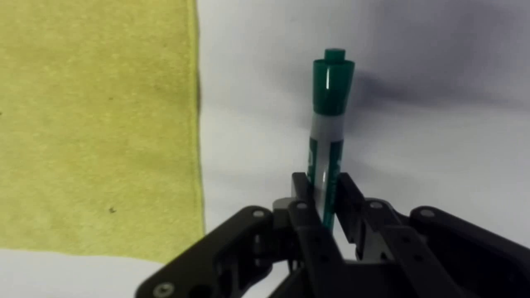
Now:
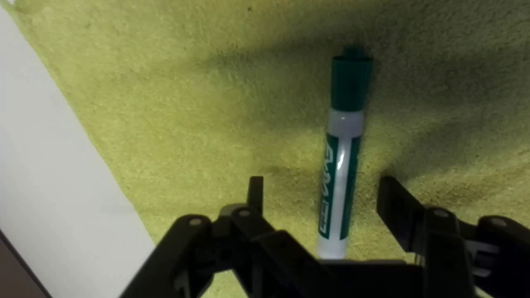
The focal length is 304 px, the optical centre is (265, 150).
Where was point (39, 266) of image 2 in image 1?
out of view
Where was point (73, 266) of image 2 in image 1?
out of view
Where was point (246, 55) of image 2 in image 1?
out of view
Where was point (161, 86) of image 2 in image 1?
out of view
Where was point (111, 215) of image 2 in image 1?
out of view
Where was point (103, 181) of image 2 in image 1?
out of view
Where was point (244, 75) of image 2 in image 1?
out of view
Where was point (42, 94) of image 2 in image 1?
out of view
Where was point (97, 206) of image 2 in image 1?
out of view
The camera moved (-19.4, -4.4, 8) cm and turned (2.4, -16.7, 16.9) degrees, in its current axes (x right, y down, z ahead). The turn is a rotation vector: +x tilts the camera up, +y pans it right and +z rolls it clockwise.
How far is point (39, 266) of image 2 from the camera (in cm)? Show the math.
Match in image 1: out of view, so can't triangulate
Estimated depth ~ 29.6 cm
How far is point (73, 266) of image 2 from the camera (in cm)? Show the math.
Match in image 1: out of view, so can't triangulate
Estimated depth ~ 28.3 cm
